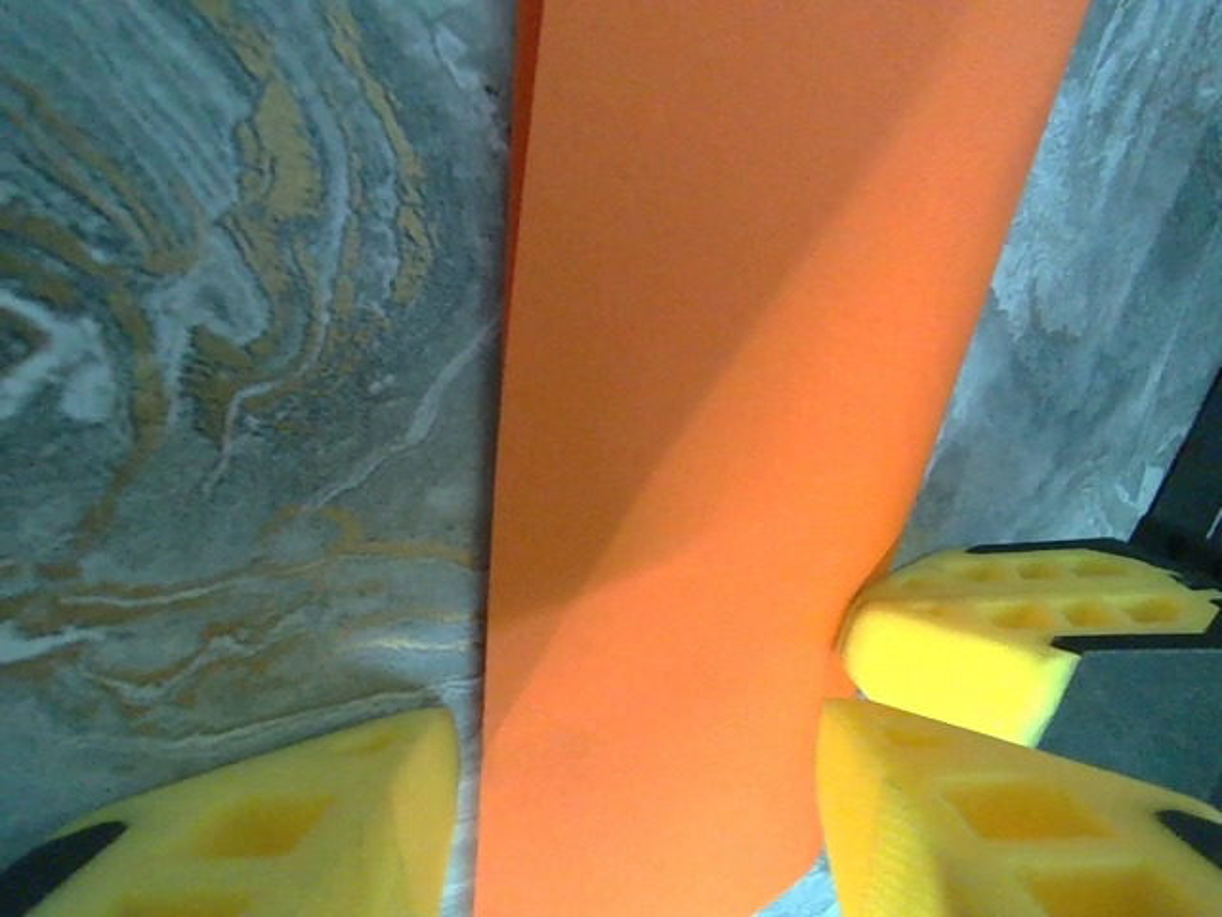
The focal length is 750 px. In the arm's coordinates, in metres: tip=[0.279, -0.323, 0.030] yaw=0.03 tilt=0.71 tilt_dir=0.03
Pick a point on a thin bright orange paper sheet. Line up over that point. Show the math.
Thin bright orange paper sheet: pixel (770, 190)
Going straight down, the gripper lands at: (562, 680)
Error right in the image ≈ 0.033 m
Error up in the image ≈ 0.062 m
Image right, in the arm's axes = (cos(yaw), sin(yaw)) = (cos(0.03), sin(0.03)) = (1.000, 0.030)
Image up, in the arm's axes = (-sin(yaw), cos(yaw)) = (-0.030, 1.000)
Move = error right × image right + error up × image up = 0.033 × (1.000, 0.030) + 0.062 × (-0.030, 1.000) = (0.031, 0.063) m
Goal = tip + move = (0.279, -0.323) + (0.031, 0.063) = (0.310, -0.260) m
Length of the move = √(0.031² + 0.063²) = 0.070 m
Lined up already (within 0.02 m)? 0.070 ≥ 0.02, so no
